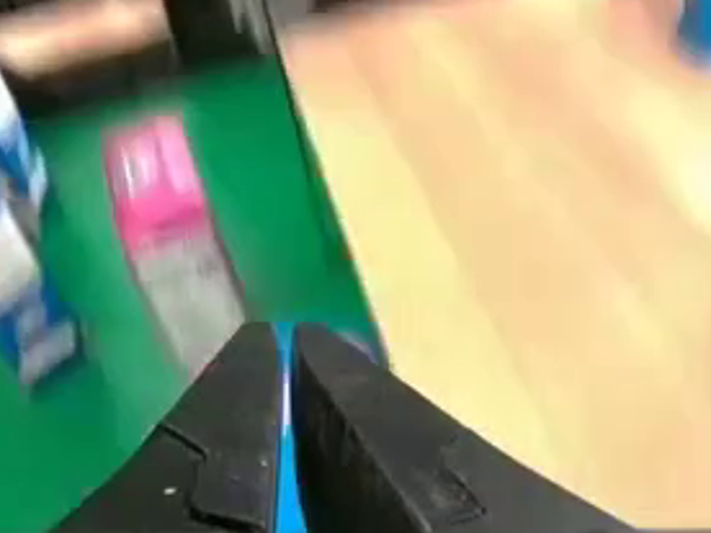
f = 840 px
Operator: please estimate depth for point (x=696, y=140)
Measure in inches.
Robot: Estimated at 11.5 in.
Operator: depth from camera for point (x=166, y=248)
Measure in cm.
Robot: About 34.8 cm from the camera.
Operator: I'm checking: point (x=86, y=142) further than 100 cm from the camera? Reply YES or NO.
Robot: NO
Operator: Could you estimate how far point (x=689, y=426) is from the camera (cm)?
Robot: Looks like 22.9 cm.
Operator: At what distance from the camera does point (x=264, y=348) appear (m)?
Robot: Approximately 0.095 m.
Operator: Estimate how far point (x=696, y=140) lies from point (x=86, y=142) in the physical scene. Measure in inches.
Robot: About 17.3 in.
